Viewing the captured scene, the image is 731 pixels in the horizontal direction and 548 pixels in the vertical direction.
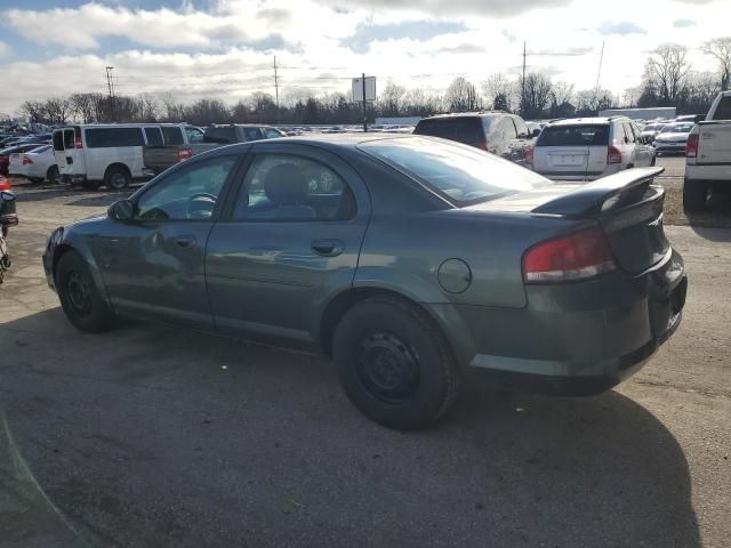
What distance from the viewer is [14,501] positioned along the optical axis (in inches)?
113

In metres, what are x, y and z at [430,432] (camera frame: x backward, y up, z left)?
(-3.35, -0.84, -0.34)

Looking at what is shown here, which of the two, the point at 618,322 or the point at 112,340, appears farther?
the point at 112,340

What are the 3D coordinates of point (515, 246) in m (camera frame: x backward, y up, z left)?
(-2.86, 0.13, -0.68)

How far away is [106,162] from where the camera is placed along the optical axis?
773 inches

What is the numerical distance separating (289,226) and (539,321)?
156 cm

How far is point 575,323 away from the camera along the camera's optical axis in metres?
2.77

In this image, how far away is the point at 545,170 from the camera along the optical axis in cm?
1150

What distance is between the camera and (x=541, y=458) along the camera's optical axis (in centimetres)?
308

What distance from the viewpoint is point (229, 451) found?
3.28 meters

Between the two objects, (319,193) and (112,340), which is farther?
(112,340)

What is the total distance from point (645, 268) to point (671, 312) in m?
0.37

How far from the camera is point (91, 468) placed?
10.3 feet

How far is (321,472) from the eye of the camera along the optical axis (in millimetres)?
3049

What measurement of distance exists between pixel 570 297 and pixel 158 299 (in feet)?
9.44

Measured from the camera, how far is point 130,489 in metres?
2.94

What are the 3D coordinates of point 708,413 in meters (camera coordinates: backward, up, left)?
(-3.43, -0.76, -1.87)

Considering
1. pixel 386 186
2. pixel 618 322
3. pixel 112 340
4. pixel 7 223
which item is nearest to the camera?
pixel 618 322

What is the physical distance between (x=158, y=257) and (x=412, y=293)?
2081 millimetres

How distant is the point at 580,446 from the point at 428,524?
1001 mm

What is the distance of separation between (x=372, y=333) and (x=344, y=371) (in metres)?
0.32

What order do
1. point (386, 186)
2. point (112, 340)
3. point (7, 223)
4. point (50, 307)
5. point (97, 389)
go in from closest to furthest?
point (386, 186) < point (97, 389) < point (112, 340) < point (50, 307) < point (7, 223)

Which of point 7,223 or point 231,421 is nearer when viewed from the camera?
point 231,421
